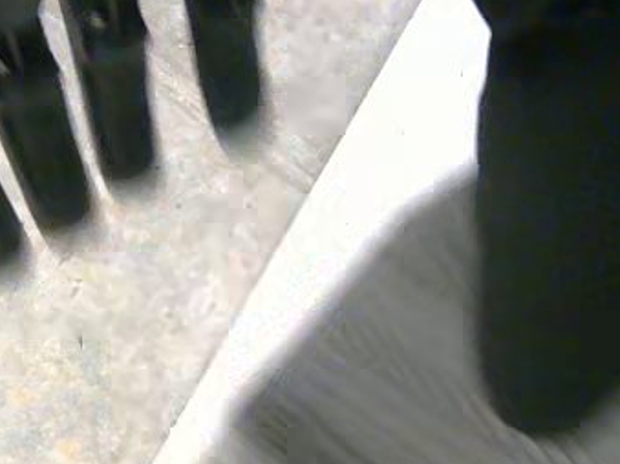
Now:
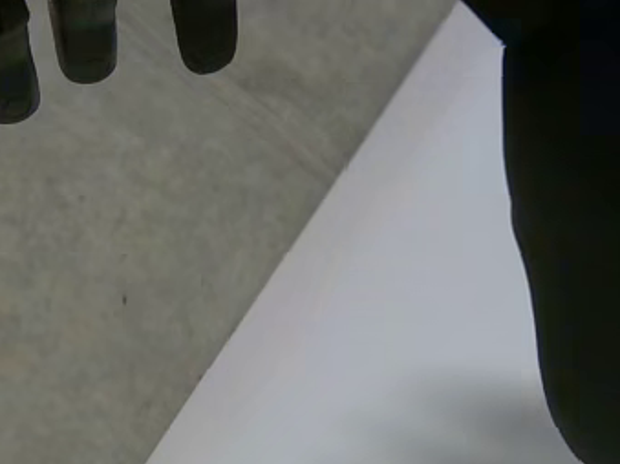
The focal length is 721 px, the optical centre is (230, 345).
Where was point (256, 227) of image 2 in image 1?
[227, 246]
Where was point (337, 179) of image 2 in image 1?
[314, 187]
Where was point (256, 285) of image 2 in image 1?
[232, 313]
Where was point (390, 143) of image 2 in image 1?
[374, 142]
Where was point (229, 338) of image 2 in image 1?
[204, 376]
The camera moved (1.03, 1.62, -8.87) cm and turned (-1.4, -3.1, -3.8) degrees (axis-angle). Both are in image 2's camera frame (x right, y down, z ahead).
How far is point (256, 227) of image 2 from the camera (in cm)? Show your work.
Match in image 1: (227, 246)
Lens distortion: small
Corrected for the turn = (227, 246) rotated by (1.4, 3.1, 3.8) degrees = (273, 229)
Parallax in x = 273 − 256 = 17 px
Pixels from centre = 273 − 230 = 43 px
Depth = (focal length × move right − pixels from centre × move ahead) / parallax = (721 × 1.03 − 43 × (-8.87)) / 17 = (742.63 − (-381.41)) / 17 = 1124.04 / 17 = 66.1 cm
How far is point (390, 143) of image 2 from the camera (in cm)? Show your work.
Match in image 1: (374, 142)
Lens distortion: small
Corrected for the turn = (374, 142) rotated by (1.4, 3.1, 3.8) degrees = (430, 132)
Parallax in x = 430 − 390 = 40 px
Pixels from centre = 430 − 230 = 200 px
Depth = (focal length × move right − pixels from centre × move ahead) / parallax = (721 × 1.03 − 200 × (-8.87)) / 40 = (742.63 − (-1774)) / 40 = 2516.63 / 40 = 62.9 cm
